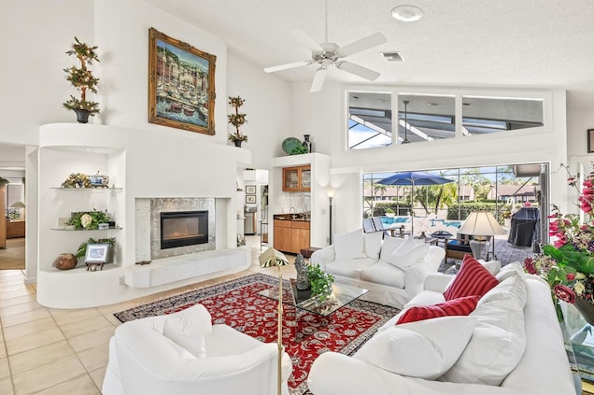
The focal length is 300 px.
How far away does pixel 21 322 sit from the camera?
332cm

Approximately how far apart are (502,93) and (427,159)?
149 cm

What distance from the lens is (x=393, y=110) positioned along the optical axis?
19.7 ft

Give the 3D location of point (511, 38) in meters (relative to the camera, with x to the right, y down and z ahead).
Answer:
(2.30, -1.70, 3.26)

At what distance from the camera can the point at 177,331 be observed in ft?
5.54

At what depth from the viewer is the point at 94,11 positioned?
4.35 m

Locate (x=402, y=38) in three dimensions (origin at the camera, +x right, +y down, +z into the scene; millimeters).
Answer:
(1328, -2007, 3839)

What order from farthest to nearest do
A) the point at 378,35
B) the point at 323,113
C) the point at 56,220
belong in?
1. the point at 323,113
2. the point at 56,220
3. the point at 378,35

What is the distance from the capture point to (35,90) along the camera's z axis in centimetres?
408

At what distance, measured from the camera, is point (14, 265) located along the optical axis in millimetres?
5849

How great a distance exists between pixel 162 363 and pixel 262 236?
829 centimetres

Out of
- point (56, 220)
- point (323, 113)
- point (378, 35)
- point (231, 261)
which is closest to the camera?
point (378, 35)

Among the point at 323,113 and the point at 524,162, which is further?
the point at 323,113

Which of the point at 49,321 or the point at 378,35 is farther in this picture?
the point at 49,321

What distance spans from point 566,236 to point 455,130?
4244mm

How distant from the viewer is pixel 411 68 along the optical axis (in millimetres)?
4816

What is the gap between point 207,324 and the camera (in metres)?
2.15

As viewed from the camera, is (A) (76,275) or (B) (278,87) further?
(B) (278,87)

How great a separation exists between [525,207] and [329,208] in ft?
12.0

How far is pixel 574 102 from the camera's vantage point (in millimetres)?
4534

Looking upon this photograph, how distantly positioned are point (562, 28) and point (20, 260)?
9370mm

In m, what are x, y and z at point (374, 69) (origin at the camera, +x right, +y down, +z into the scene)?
(1.31, -2.17, 5.16)

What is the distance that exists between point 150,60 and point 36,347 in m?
4.00
